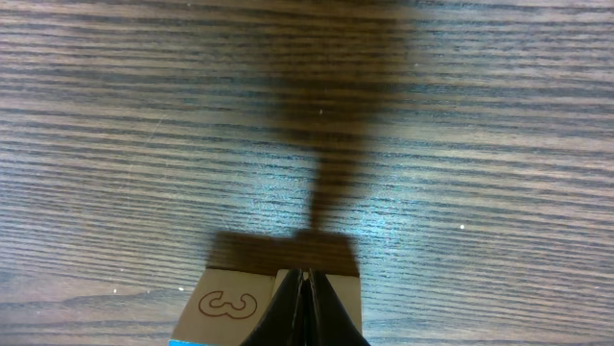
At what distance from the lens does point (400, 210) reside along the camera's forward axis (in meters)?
0.098

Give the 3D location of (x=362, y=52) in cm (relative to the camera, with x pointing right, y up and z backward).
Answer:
(1.4, 3.0, -7.7)

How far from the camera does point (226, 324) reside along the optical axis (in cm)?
10.1

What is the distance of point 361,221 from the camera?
0.102 m

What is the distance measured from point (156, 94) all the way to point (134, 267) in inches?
3.05

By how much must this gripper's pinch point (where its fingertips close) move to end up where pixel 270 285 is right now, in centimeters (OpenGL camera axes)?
(-1.3, -0.8, -2.1)

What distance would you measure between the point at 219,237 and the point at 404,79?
0.081m

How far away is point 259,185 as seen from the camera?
100 millimetres

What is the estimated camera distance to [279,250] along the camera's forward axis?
11.3cm

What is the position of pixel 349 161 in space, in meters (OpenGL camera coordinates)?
(0.013, 0.003, -0.092)

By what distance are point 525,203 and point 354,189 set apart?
0.166ft

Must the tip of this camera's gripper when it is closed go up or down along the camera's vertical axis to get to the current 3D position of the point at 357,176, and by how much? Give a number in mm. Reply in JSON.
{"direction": "up", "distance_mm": 33}

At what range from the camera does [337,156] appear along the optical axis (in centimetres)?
9.2

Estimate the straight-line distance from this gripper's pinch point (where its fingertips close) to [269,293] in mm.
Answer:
23

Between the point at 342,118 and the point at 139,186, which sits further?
the point at 139,186

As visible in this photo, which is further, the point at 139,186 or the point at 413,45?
the point at 139,186

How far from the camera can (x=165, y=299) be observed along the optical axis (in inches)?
5.32

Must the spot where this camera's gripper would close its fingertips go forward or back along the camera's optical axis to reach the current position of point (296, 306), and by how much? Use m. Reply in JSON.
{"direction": "back", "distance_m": 0.025}

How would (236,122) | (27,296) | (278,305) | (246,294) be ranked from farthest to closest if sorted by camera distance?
(27,296), (246,294), (236,122), (278,305)

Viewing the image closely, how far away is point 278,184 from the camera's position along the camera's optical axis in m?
0.099

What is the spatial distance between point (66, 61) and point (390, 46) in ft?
0.294

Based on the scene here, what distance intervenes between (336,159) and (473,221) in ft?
0.157

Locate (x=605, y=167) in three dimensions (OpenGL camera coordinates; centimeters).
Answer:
(8.2, 0.1, -8.4)

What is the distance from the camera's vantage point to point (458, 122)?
8.3 cm

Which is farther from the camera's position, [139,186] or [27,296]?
[27,296]

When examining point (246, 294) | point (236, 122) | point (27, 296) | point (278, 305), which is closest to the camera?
point (278, 305)

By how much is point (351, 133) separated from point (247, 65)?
34 mm
